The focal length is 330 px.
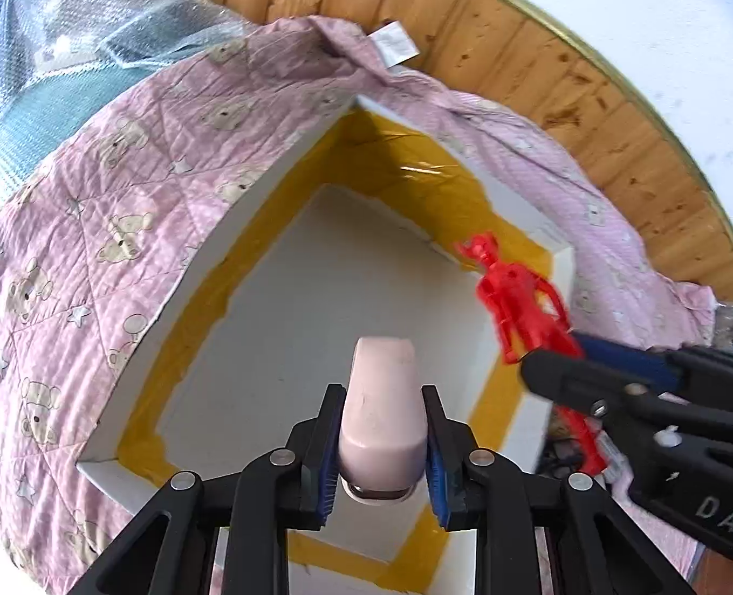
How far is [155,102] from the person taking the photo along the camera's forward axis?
27.7 centimetres

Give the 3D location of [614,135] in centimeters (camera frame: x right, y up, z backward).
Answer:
(38.2, 25.9, -36.2)

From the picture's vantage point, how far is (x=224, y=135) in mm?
311

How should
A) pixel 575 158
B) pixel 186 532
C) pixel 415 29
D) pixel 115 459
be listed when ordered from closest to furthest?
pixel 186 532 < pixel 115 459 < pixel 415 29 < pixel 575 158

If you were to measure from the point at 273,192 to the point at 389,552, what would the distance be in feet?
0.966

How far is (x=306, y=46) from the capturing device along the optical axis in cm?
36.1

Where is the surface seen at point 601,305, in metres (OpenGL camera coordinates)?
(0.354, -0.009, -0.410)

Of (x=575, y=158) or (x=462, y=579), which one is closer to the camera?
(x=462, y=579)

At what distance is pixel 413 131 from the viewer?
23.5 centimetres

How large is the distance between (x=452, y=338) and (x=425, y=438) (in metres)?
0.240

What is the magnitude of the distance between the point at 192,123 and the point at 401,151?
0.233 m

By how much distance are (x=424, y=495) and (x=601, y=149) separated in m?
0.549

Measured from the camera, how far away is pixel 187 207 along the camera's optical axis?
27.7cm

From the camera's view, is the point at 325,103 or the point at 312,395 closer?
the point at 312,395

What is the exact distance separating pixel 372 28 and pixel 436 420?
20.14 inches

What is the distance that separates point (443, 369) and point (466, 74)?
419mm

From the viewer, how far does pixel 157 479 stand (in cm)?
14.8

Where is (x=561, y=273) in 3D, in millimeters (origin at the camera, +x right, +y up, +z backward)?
(162, 21, -241)

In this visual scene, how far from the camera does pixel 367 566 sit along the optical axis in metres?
0.188

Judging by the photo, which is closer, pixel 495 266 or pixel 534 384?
pixel 534 384

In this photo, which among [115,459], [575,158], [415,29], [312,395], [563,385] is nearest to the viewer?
[563,385]

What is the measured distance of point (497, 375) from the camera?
26.0cm

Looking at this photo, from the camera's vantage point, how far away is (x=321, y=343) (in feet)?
0.903
